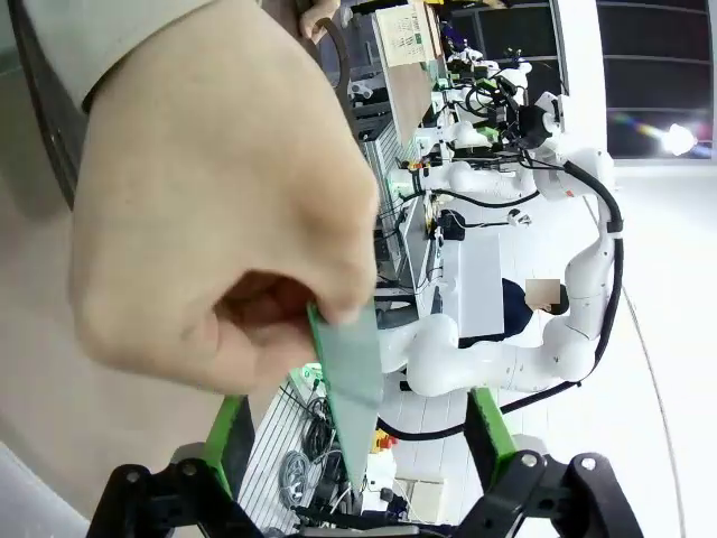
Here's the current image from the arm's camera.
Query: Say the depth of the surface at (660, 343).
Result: About 2.49 meters.
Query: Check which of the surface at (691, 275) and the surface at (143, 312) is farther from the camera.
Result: The surface at (691, 275).
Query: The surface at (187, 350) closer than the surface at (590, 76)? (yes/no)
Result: Yes.
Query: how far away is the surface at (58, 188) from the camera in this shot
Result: About 0.31 meters.
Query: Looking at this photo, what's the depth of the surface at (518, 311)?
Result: About 2.34 meters.
